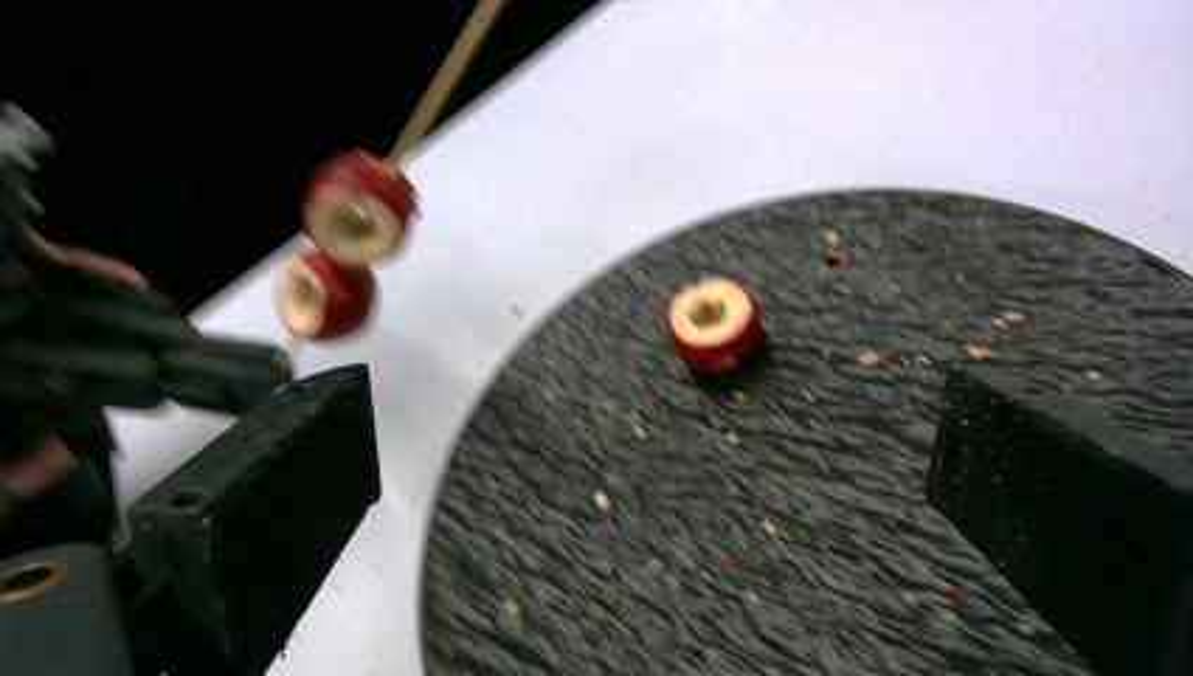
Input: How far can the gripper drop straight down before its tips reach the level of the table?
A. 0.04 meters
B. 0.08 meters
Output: B
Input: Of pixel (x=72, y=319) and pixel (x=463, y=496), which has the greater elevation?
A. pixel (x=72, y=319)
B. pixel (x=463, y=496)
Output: A
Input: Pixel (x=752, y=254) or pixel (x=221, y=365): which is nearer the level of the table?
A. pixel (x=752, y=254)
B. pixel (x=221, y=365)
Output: A
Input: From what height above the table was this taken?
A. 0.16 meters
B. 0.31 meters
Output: A
